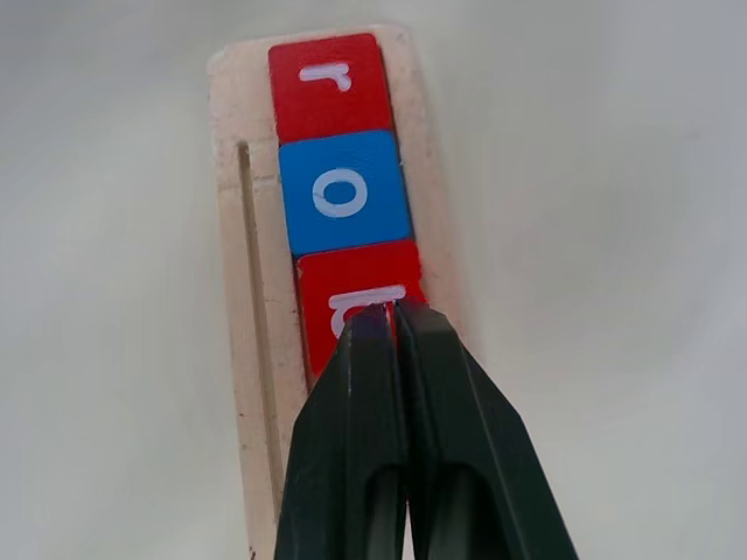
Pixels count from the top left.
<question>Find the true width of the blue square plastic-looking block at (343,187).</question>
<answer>Maybe 31 mm.</answer>
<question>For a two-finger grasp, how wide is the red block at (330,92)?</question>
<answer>Roughly 31 mm.</answer>
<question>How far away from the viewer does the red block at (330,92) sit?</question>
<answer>I'd estimate 124 mm.</answer>
